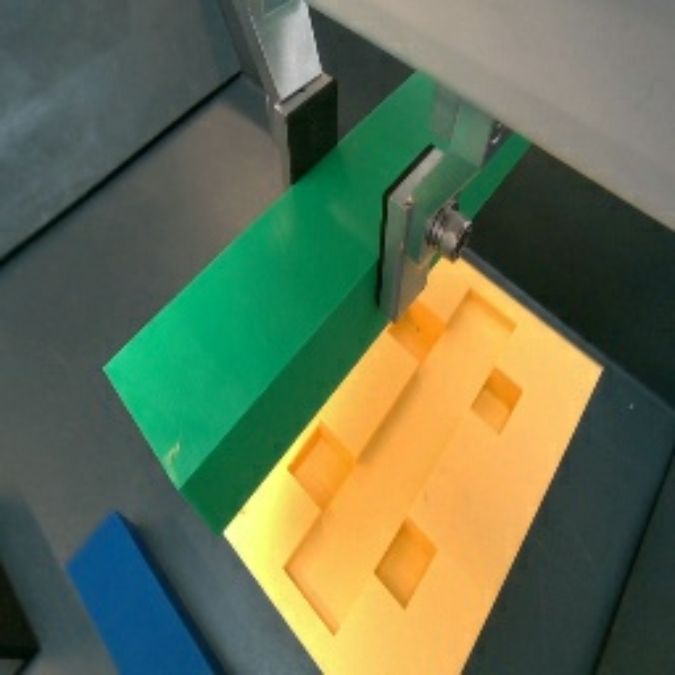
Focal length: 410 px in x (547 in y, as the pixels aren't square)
Which has more distance from the camera: pixel (362, 101) or pixel (238, 378)?
A: pixel (362, 101)
B: pixel (238, 378)

A

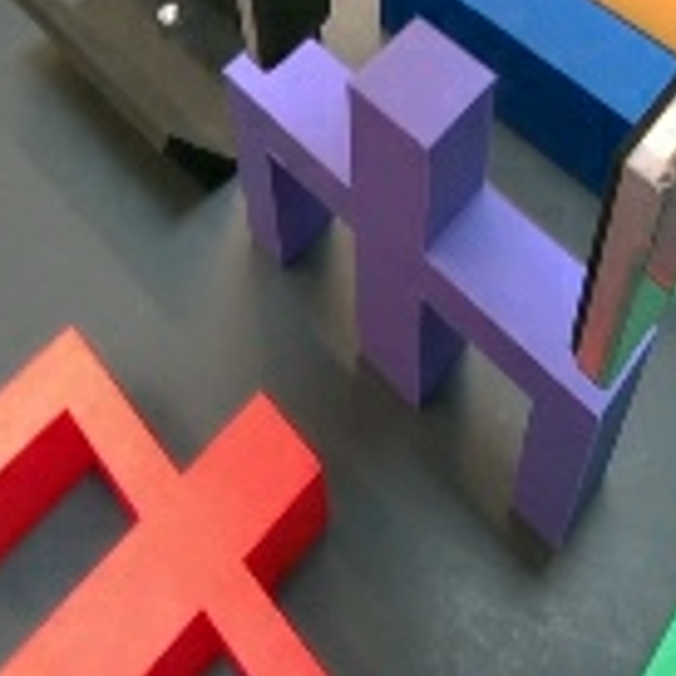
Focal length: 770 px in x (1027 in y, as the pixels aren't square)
Which has more distance from the camera: pixel (599, 550) or pixel (609, 56)?
A: pixel (609, 56)
B: pixel (599, 550)

A

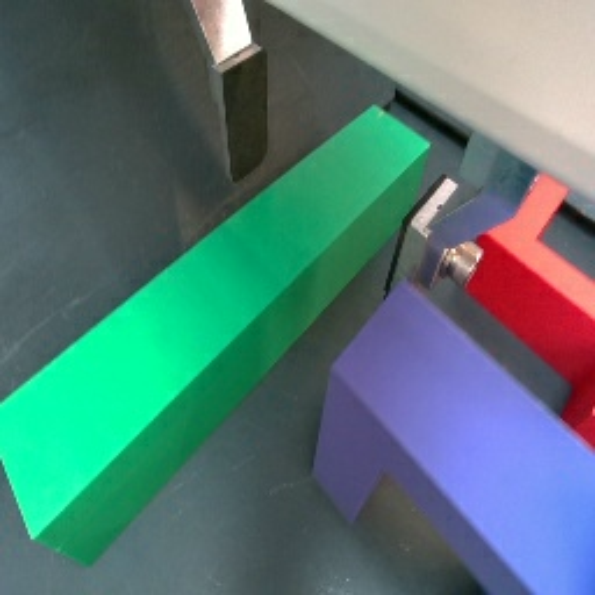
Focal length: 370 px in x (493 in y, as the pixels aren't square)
Which has more distance from the camera: pixel (373, 347) or pixel (370, 540)?
A: pixel (373, 347)
B: pixel (370, 540)

B

